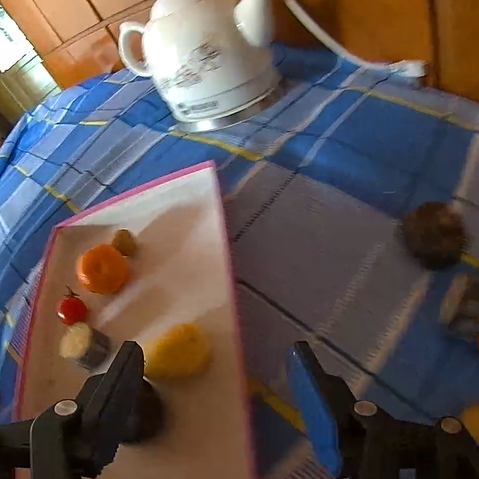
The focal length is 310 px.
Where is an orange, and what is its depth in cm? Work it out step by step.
Location: (101, 269)
Endpoints: (90, 249), (114, 292)
Size in the image = sqrt((114 - 90)^2 + (292 - 249)^2) = 49 px
Real size ≈ 4.0 cm
Depth = focal length * real size / size in the image = 310 * 4.0 / 49 = 25.3 cm
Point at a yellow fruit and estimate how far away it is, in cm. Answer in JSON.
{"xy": [180, 352], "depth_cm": 17.7}
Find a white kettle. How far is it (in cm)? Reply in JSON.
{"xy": [205, 45], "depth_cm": 26.0}
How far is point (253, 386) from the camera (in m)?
0.18
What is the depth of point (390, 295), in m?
0.17
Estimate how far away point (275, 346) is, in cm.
18.6
